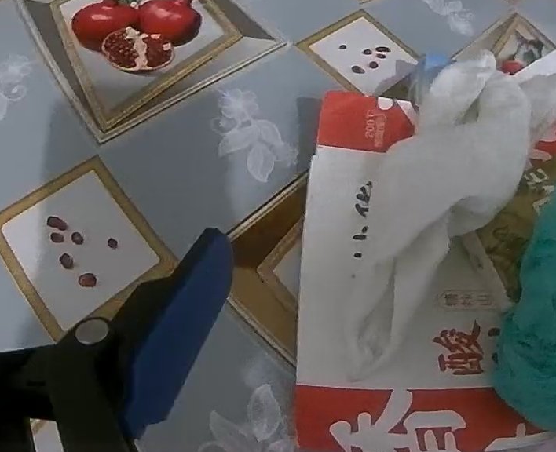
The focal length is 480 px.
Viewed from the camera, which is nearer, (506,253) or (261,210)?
(506,253)

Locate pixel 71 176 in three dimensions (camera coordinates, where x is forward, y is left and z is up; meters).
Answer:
(0.219, 0.101, 0.018)

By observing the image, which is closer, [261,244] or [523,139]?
[523,139]

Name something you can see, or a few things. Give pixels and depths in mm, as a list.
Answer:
- crumpled white tissue (448,173): 176 mm
- table (87,158): 226 mm

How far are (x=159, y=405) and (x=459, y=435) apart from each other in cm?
14.6

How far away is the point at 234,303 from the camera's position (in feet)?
0.69

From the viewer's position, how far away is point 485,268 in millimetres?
200

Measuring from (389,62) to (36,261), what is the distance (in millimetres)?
240

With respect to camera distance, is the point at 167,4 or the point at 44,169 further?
the point at 167,4

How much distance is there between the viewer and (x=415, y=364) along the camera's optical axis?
0.631ft

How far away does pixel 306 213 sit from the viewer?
8.51 inches

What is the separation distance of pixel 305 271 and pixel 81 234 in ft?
0.33

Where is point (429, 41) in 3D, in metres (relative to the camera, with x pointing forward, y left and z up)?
(0.312, -0.106, 0.131)

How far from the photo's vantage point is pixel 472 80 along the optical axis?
0.21 metres

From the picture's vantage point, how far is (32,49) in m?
0.25

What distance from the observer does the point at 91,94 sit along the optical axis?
0.796 ft

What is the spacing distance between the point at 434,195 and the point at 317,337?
7.5cm

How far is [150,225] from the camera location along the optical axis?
0.715 ft
